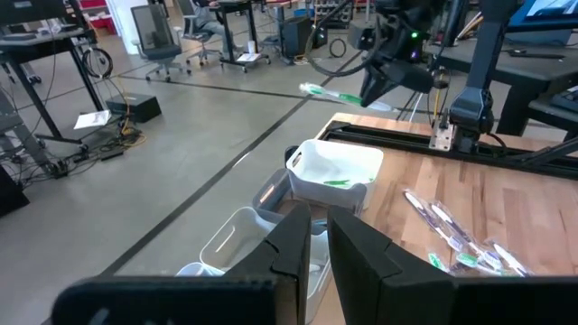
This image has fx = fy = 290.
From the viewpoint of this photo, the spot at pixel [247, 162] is 7ft away.
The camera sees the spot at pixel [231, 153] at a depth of 8ft.
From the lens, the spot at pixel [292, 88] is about 11ft away.
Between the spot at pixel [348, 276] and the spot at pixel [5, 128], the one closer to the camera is the spot at pixel [348, 276].
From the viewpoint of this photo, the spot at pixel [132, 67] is 15ft away.
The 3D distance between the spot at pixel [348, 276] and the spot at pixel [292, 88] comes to 11ft.
